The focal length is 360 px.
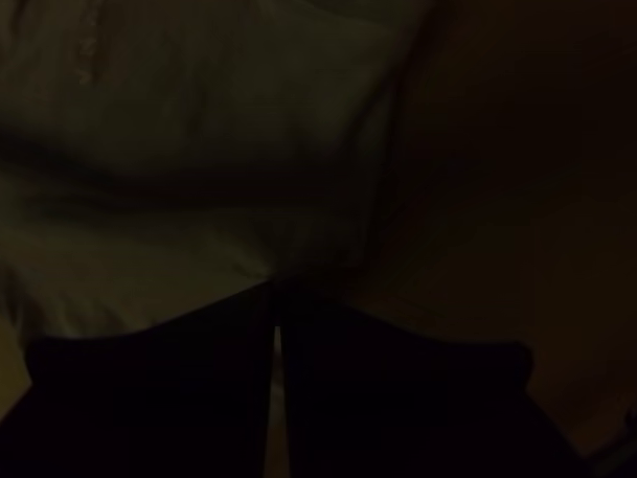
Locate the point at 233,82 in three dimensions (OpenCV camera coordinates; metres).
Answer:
(-0.037, -0.069, 0.145)

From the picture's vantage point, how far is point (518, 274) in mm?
179

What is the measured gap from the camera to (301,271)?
143mm

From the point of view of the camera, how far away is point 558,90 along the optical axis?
6.14 inches

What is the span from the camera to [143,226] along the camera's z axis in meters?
0.14

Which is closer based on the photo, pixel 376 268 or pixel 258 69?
pixel 258 69

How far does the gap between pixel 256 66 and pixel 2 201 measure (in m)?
0.14

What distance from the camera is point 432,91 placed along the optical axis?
0.15 m

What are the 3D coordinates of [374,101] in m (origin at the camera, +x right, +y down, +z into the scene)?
(0.026, -0.060, 0.149)

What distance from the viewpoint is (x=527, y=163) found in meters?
0.17

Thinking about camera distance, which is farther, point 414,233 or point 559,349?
point 559,349

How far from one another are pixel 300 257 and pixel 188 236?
0.05 m

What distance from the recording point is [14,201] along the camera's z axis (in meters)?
0.13

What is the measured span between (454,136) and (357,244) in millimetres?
70

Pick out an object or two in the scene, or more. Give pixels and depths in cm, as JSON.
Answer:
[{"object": "t-shirt", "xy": [166, 242], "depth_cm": 13.7}]

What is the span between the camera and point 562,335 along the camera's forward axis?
0.636ft

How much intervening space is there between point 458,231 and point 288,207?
0.282 feet

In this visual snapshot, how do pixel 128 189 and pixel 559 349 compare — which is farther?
pixel 559 349
